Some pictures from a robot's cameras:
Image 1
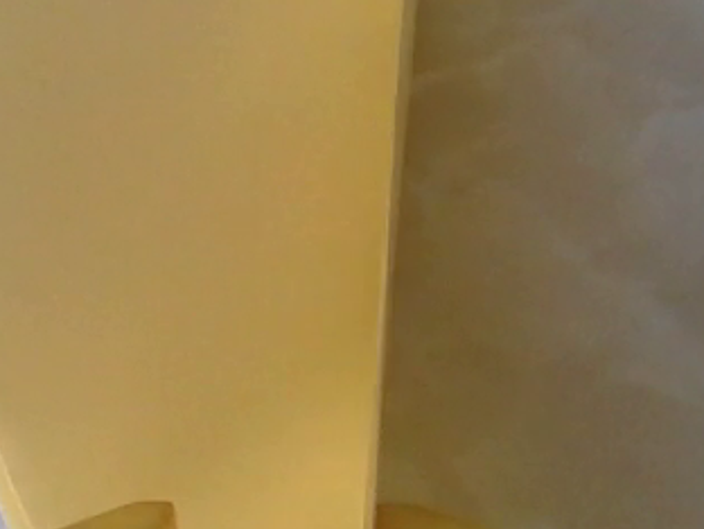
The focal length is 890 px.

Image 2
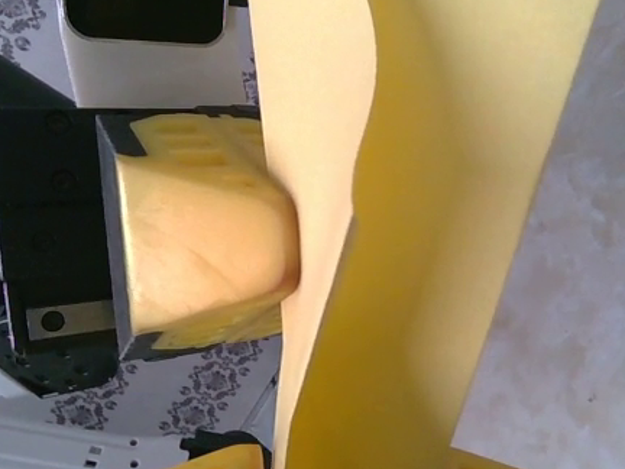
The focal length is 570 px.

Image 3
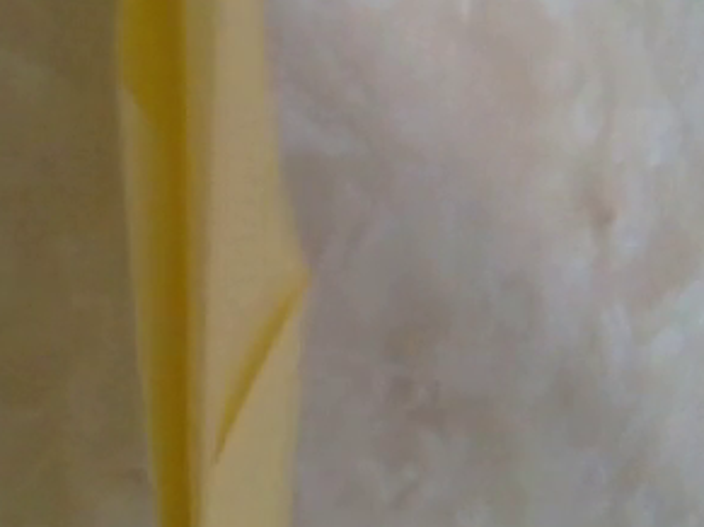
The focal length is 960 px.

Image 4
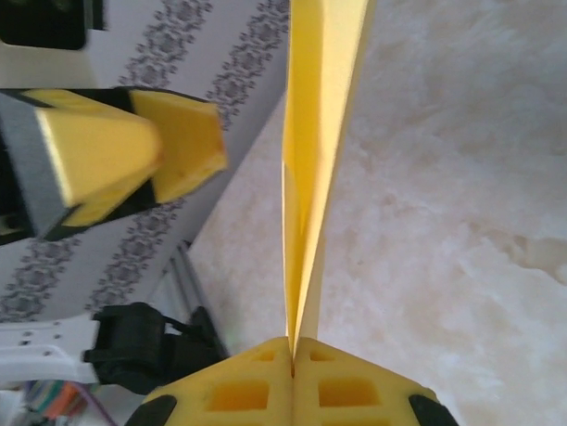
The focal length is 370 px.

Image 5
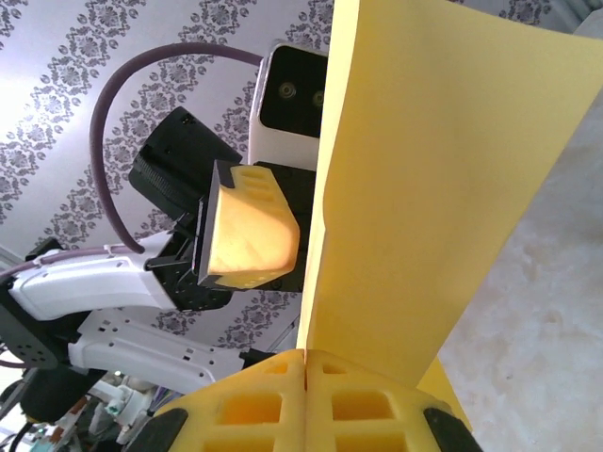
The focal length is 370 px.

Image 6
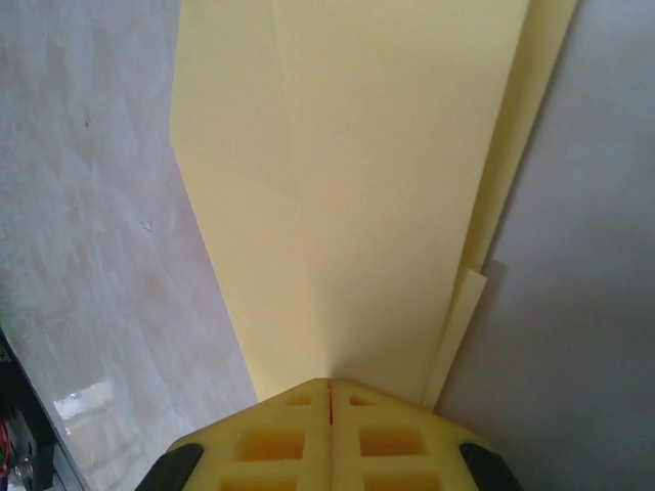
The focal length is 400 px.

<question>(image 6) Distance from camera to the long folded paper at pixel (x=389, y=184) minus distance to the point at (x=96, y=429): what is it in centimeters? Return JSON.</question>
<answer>{"result_cm": -13}</answer>
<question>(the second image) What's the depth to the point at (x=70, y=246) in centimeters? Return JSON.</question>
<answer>{"result_cm": 16}</answer>
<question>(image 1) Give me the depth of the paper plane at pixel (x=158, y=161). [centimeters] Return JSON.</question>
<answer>{"result_cm": 11}</answer>
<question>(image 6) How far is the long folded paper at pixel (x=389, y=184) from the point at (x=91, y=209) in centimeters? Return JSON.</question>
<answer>{"result_cm": 14}</answer>
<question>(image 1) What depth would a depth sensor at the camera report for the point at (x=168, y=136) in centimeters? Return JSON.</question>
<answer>{"result_cm": 11}</answer>
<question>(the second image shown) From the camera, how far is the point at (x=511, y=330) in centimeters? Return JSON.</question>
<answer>{"result_cm": 42}</answer>
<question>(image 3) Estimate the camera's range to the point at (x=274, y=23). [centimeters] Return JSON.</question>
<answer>{"result_cm": 16}</answer>
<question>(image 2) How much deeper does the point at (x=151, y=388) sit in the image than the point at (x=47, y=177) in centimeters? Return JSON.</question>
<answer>{"result_cm": 60}</answer>
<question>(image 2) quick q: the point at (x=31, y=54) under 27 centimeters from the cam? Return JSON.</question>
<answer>{"result": false}</answer>
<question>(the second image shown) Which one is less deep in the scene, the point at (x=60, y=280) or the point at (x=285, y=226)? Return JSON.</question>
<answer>{"result": "point at (x=285, y=226)"}</answer>
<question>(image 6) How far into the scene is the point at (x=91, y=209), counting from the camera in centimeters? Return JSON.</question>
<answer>{"result_cm": 17}</answer>
